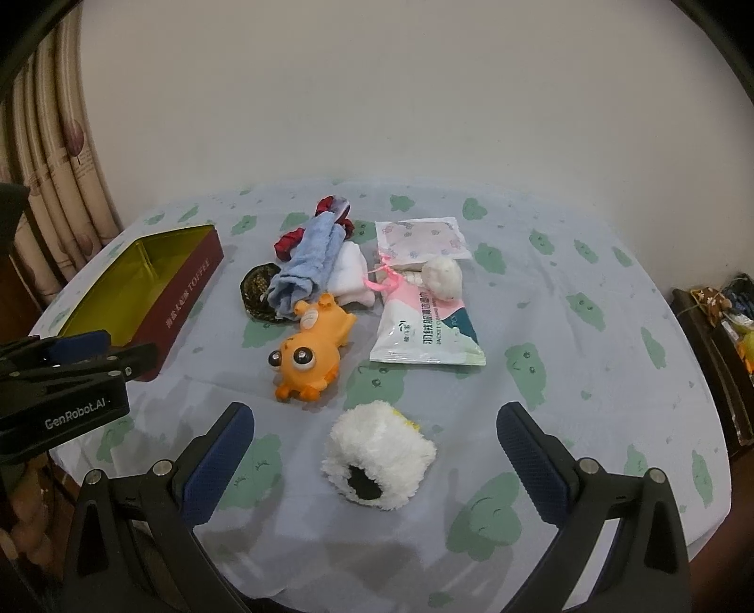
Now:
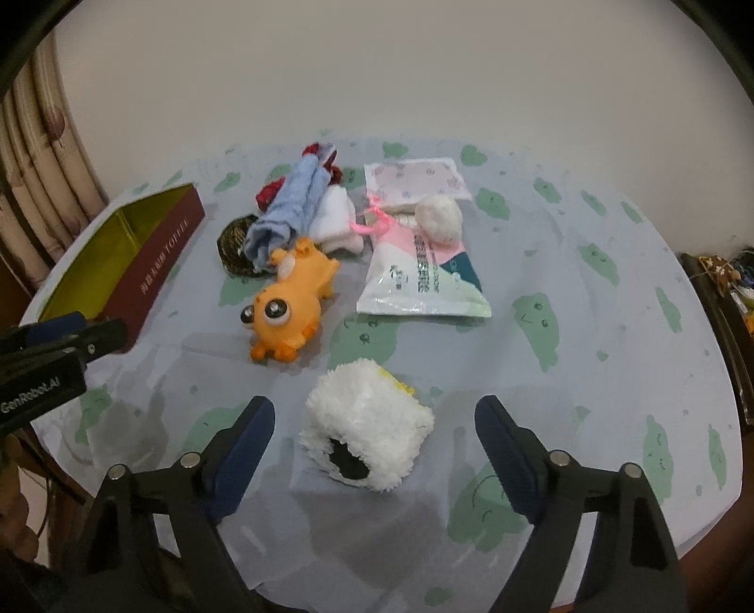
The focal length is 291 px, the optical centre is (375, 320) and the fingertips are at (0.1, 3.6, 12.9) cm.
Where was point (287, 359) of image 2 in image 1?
[310, 398]
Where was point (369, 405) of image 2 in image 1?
[384, 437]
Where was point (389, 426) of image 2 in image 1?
[399, 454]
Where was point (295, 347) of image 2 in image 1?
[319, 389]
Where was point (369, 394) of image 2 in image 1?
[384, 429]
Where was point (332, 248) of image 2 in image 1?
[347, 301]
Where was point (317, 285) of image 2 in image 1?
[336, 336]
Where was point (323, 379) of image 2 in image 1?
[345, 416]
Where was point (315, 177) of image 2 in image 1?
[333, 234]
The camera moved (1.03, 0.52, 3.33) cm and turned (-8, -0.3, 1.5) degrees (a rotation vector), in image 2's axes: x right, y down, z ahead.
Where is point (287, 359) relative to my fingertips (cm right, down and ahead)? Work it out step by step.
Match in image 1: (310, 398)
Lens distortion: small
With the camera's turn undone = (310, 398) rotated by (8, 0.3, -1.5) degrees = (315, 357)
Parallax in x = 315 - 287 = 28 px
Pixels from centre = 315 - 375 = -60 px
Depth = (focal length × move right - pixels from centre × move ahead) / parallax = (291 × 1.03 - (-60) × 3.33) / 28 = (299.73 - (-199.8)) / 28 = 499.53 / 28 = 17.8 cm
Right of the camera ≈ -5.7 cm
Down from the camera ≈ 2.5 cm
Offset = (right, down, depth) - fingertips = (-5.7, 2.5, 17.8) - (0.1, 3.6, 12.9) = (-5.8, -1.1, 4.9) cm
Would closing now pinch that exact spot? no
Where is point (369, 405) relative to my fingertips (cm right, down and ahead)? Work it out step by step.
Match in image 1: (384, 437)
Lens distortion: small
With the camera's turn undone = (384, 437) rotated by (8, 0.3, -1.5) degrees = (388, 392)
Parallax in x = 388 - 369 = 19 px
Pixels from centre = 388 - 375 = 13 px
Depth = (focal length × move right - pixels from centre × move ahead) / parallax = (291 × 1.03 - 13 × 3.33) / 19 = (299.73 - 43.29) / 19 = 256.44 / 19 = 13.5 cm
Right of the camera = (x - centre x) × depth / focal length = (369 - 375) × 13.5 / 291 = -0.3 cm
Down from the camera = (y - centre y) × depth / focal length = (405 - 320) × 13.5 / 291 = 3.9 cm
Offset = (right, down, depth) - fingertips = (-0.3, 3.9, 13.5) - (0.1, 3.6, 12.9) = (-0.4, 0.3, 0.6) cm
Would closing now pinch that exact spot? yes
